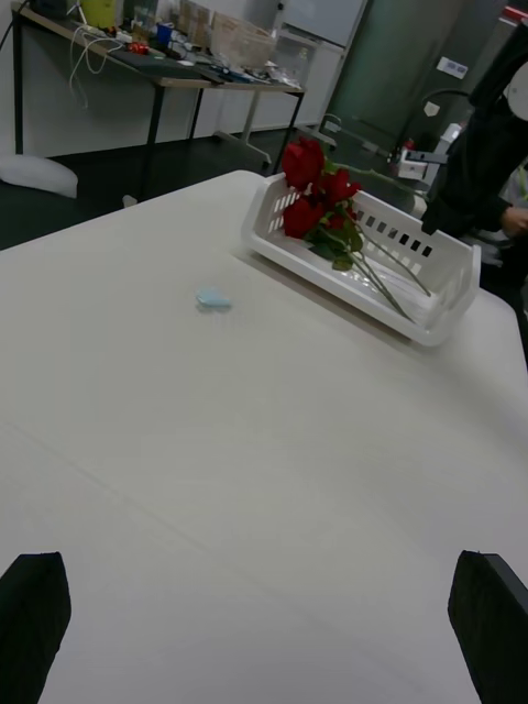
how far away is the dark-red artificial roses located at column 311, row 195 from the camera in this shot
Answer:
It's roughly 79 cm from the lens.
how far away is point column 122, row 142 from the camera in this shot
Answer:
It's roughly 272 cm from the lens.
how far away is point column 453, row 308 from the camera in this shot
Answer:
It's roughly 63 cm from the lens.
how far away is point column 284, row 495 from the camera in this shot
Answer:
It's roughly 39 cm from the lens.
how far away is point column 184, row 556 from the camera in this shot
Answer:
It's roughly 32 cm from the lens.
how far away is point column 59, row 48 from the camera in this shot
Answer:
It's roughly 203 cm from the lens.
